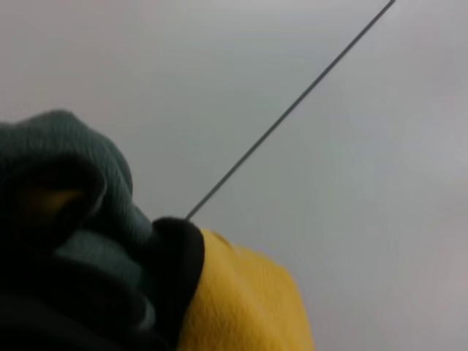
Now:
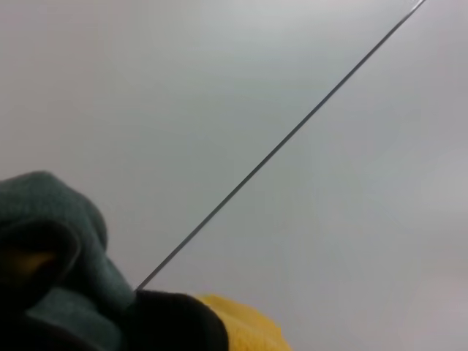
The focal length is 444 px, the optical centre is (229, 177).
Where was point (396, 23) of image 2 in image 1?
out of view
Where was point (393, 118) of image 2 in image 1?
[424, 65]
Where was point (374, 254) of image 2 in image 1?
[401, 208]
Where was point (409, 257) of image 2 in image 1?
[438, 211]
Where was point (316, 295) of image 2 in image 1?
[342, 248]
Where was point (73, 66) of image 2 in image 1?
[88, 13]
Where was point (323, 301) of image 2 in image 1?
[349, 255]
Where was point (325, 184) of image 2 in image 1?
[352, 136]
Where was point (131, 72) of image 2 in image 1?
[149, 19]
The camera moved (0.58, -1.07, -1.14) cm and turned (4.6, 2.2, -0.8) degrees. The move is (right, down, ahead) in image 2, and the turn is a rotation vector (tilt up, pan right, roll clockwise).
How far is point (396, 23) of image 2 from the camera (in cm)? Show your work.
Same point in image 1: out of view, so can't triangulate
Estimated depth ≈ 51.6 cm
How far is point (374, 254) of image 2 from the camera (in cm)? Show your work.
Same point in image 1: (401, 208)
Lens distortion: small
With the camera's turn undone = (401, 208) rotated by (-4.6, -2.2, 0.8) degrees = (382, 246)
Disparity in x = 382 − 374 = 8 px, too small to triangulate
Estimated depth ≈ 47.0 cm
